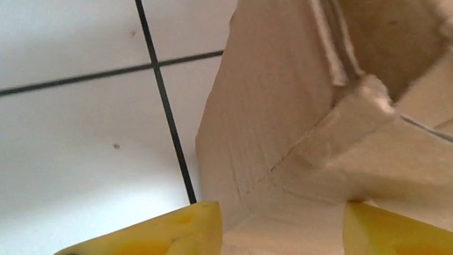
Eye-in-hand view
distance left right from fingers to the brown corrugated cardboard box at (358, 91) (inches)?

right 0.5

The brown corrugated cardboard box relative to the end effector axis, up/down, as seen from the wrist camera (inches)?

up 1.8

